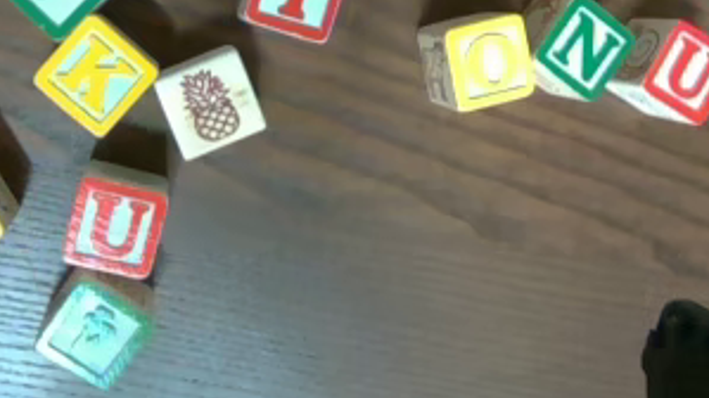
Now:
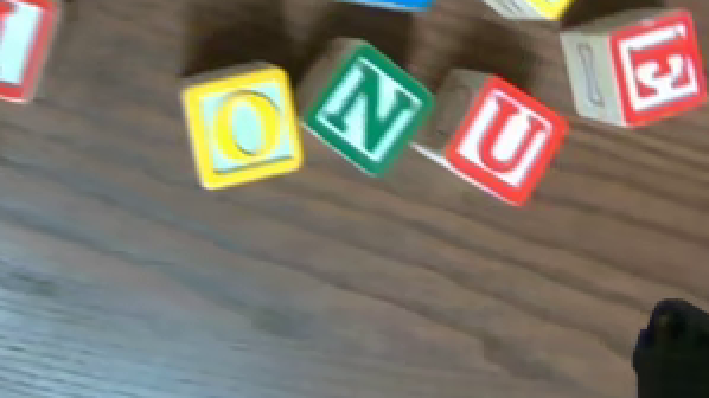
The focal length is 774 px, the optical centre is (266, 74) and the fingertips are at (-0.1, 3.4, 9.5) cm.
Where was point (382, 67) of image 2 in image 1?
[597, 14]
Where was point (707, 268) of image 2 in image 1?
out of view
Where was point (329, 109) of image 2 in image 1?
[555, 47]
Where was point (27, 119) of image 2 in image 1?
[298, 62]
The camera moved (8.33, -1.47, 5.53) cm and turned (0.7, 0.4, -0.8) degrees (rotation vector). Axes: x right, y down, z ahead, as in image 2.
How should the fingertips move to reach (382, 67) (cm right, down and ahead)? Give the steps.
In image 1: (597, 14)
Lens distortion: small
Without the rotation = (597, 14) rotated by (-0.7, -0.4, 0.8) degrees = (591, 28)
Parallax in x = 591 − 382 = 209 px
Pixels from centre = 591 − 266 = 325 px
Depth = (focal length × move right − pixels from centre × move ahead) / parallax = (774 × 8.33 − 325 × 5.53) / 209 = (6447.42 − 1797.25) / 209 = 4650.17 / 209 = 22.2 cm
Right of the camera = (x − centre x) × depth / focal length = (382 − 266) × 22.2 / 774 = 3.3 cm
Down from the camera = (y − centre y) × depth / focal length = (67 − 74) × 22.2 / 774 = -0.2 cm
Offset = (right, down, depth) − fingertips = (3.3, -0.2, 22.2) − (-0.1, 3.4, 9.5) = (3.4, -3.6, 12.7) cm
Between the fingers? no
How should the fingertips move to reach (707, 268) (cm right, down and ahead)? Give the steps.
In image 1: out of view, so can't triangulate
Estimated depth ≈ 27.6 cm
Right of the camera ≈ 15.9 cm
Down from the camera ≈ 7.0 cm
Offset = (right, down, depth) − fingertips = (15.9, 7.0, 27.6) − (-0.1, 3.4, 9.5) = (16.0, 3.6, 18.1) cm
Between the fingers? no
